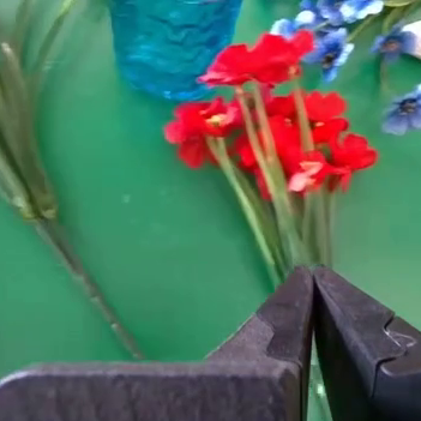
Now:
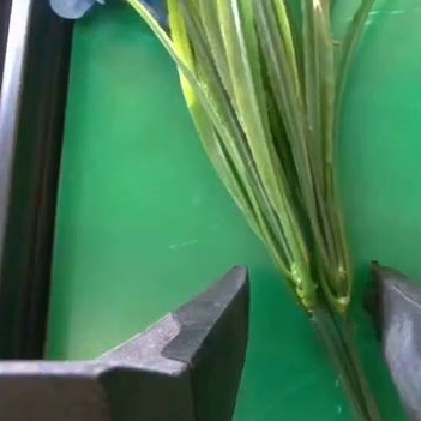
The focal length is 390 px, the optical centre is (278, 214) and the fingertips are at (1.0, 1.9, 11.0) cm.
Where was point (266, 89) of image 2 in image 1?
out of view
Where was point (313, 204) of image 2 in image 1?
[24, 164]
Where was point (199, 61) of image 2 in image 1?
out of view
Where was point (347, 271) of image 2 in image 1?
[52, 197]
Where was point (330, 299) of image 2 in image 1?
[42, 211]
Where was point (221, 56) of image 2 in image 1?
out of view
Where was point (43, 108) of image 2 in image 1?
out of view
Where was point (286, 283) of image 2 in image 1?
[13, 208]
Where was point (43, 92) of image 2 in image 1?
out of view
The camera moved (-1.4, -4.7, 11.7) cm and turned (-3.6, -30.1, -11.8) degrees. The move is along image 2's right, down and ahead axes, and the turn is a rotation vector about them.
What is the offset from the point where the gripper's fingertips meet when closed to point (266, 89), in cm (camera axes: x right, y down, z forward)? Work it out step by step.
Match in image 1: out of view, so can't triangulate
Depth ≈ 10.4 cm
Right of the camera = (x − centre x) × depth ÷ focal length = (266 − 278) × 10.4 ÷ 390 = -0.3 cm
Down from the camera = (y − centre y) × depth ÷ focal length = (89 − 214) × 10.4 ÷ 390 = -3.3 cm
From the fingertips = (right, down, depth) − fingertips = (-0.3, -3.3, 10.4) − (1.0, 1.9, 11.0) = (-1.3, -5.2, -0.6) cm
Would the fingertips close on that exact spot? no
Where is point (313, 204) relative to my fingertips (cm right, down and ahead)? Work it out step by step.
Match in image 1: (24, 164)
Lens distortion: small
Without the rotation = (24, 164) rotated by (3.6, 30.1, 11.8) degrees = (270, 124)
Disparity in y = 124 − 204 = -80 px
Pixels from centre = 124 − 214 = -90 px
Depth = (focal length × move down − pixels from centre × move ahead) ÷ disparity = (390 × (-4.7) − (-90) × 11.7) ÷ (-80) = (-1833 − (-1053)) ÷ (-80) = -780 ÷ (-80) = 9.8 cm
Right of the camera = (x − centre x) × depth ÷ focal length = (313 − 278) × 9.8 ÷ 390 = 0.9 cm
Down from the camera = (y − centre y) × depth ÷ focal length = (204 − 214) × 9.8 ÷ 390 = -0.3 cm
From the fingertips = (right, down, depth) − fingertips = (0.9, -0.3, 9.8) − (1.0, 1.9, 11.0) = (-0.1, -2.2, -1.2) cm
Would the fingertips close on that exact spot? no
